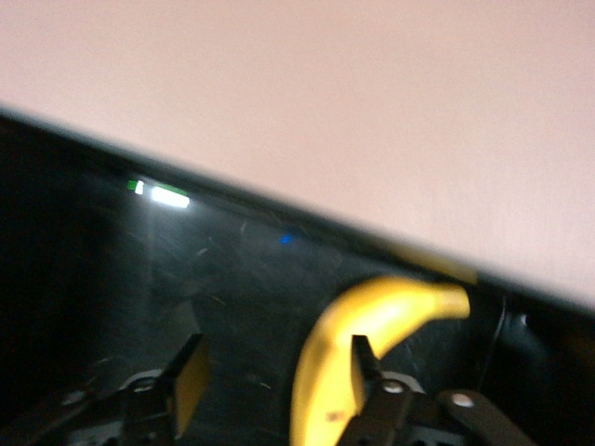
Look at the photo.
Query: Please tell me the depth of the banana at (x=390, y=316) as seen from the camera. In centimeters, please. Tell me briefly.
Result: I'd estimate 21 centimeters.
